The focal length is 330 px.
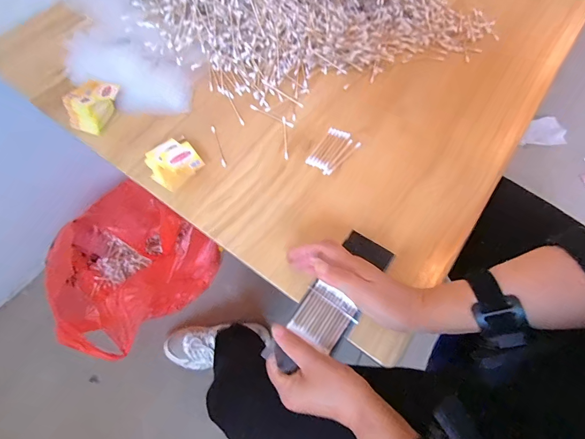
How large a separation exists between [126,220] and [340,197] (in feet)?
2.301

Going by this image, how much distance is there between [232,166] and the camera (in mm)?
448

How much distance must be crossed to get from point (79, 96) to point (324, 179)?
1.175 feet

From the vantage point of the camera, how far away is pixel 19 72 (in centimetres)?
49.1

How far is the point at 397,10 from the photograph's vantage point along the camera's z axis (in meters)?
0.548

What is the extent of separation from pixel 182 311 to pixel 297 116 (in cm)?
64.0

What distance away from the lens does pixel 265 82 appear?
1.638 ft

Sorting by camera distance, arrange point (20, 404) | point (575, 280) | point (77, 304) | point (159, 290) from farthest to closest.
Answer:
point (20, 404), point (159, 290), point (77, 304), point (575, 280)

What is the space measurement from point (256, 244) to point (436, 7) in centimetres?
53.6

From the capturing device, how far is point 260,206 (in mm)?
423

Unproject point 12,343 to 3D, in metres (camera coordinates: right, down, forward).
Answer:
(-0.724, 0.320, 0.854)

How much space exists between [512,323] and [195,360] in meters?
0.710

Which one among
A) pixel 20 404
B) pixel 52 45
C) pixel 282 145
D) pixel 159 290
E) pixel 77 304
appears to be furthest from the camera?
pixel 20 404

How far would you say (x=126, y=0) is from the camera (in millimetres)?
565

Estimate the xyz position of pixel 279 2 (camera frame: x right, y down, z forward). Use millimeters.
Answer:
(-20, -328, 499)

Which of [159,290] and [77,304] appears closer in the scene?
[77,304]

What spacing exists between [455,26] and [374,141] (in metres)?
0.295

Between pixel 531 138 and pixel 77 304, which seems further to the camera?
pixel 531 138

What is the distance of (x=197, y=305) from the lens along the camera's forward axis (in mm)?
903

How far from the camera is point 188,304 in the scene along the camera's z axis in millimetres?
891

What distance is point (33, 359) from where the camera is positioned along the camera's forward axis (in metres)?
0.866

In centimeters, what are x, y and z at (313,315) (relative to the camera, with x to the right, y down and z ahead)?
(2.3, 10.4, 35.9)

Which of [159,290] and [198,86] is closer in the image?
[198,86]
